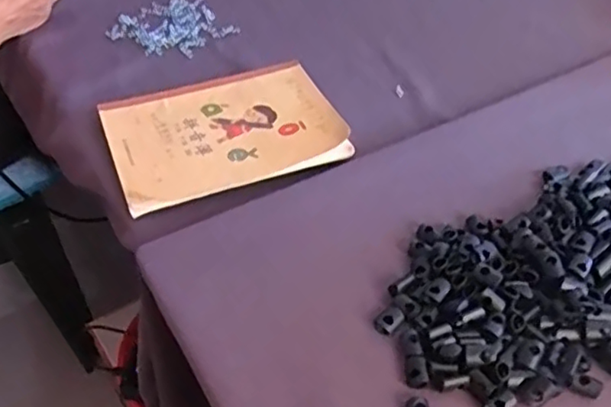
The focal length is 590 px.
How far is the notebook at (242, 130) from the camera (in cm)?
55.9
